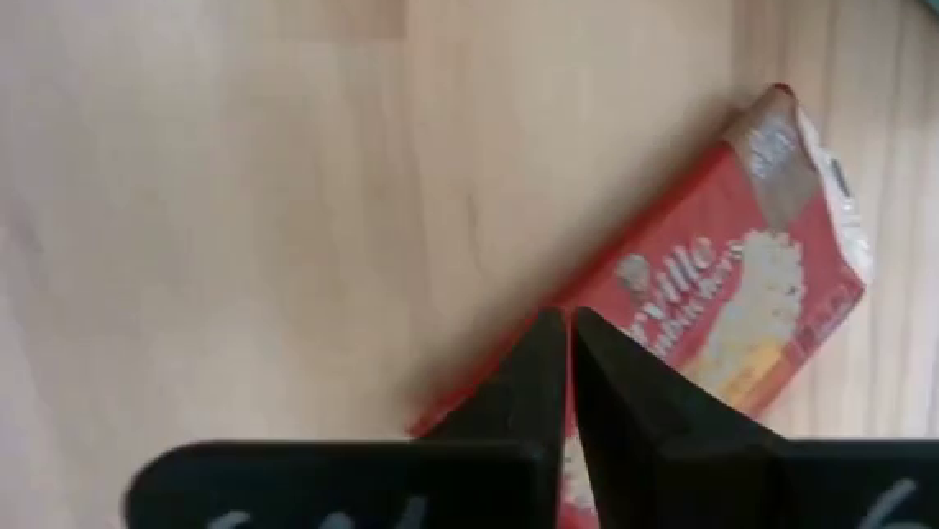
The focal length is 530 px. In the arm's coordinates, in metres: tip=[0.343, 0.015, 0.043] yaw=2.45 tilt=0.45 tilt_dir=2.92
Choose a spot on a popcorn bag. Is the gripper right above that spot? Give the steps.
Popcorn bag: pixel (728, 281)
Spot straight below the gripper: (479, 265)
Gap right in the image ≈ 0.082 m
Gap up in the image ≈ -0.009 m
Image right, in the arm's axes = (cos(yaw), sin(yaw)) = (cos(2.45), sin(2.45)) = (-0.770, 0.638)
Image up, in the arm's axes = (-sin(yaw), cos(yaw)) = (-0.638, -0.770)
Move = gap right · image right + gap up · image up = 0.082 · (-0.770, 0.638) + (-0.009) · (-0.638, -0.770) = (-0.057, 0.059) m
Goal = tip + move = (0.343, 0.015) + (-0.057, 0.059) = (0.286, 0.074) m
Distance to move = √((-0.057)² + 0.059²) = 0.082 m
Lined up (within 0.02 m)? 0.082 ≥ 0.02, so no
